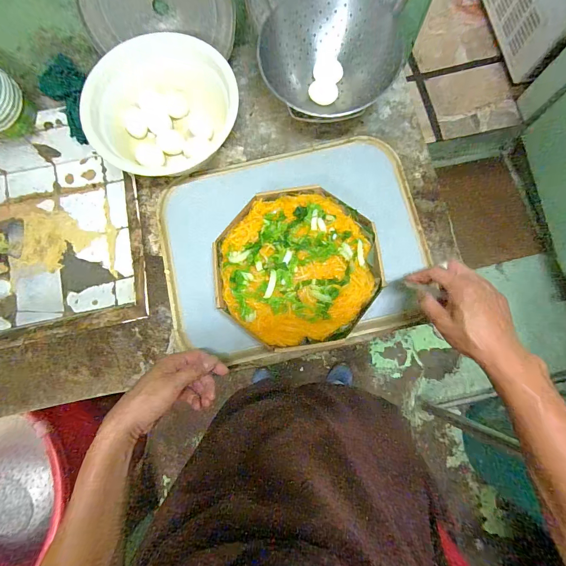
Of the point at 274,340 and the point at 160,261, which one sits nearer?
the point at 274,340

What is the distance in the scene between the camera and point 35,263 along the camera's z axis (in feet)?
2.225

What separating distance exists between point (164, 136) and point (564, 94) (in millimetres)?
1330

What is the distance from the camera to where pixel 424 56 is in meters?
1.293

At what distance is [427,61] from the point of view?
1.294 metres

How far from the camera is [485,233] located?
52.92 inches

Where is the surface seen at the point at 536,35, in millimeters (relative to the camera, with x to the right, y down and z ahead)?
(909, -886, 1148)

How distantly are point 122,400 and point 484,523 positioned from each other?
1.321m

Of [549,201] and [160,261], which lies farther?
[549,201]

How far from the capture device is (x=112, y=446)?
34.7cm

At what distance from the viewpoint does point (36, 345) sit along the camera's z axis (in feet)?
1.766

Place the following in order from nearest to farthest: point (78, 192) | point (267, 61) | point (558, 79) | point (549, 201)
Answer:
1. point (267, 61)
2. point (78, 192)
3. point (558, 79)
4. point (549, 201)

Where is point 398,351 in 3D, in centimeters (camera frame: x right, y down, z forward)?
(46.1, 27.4, 128.2)

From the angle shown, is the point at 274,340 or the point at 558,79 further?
the point at 558,79

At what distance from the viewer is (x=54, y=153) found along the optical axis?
2.256 ft

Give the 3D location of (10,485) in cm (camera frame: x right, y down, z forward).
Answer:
(-71.5, 53.0, 84.1)

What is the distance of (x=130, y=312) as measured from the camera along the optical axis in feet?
1.839

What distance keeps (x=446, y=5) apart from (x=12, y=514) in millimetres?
2361

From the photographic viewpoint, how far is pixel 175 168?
23.23 inches

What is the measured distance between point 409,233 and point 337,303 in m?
0.197

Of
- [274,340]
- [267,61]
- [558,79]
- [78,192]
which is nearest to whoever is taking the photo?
[274,340]

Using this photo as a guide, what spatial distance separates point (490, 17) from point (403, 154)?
123.3cm

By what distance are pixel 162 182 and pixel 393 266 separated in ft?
1.484
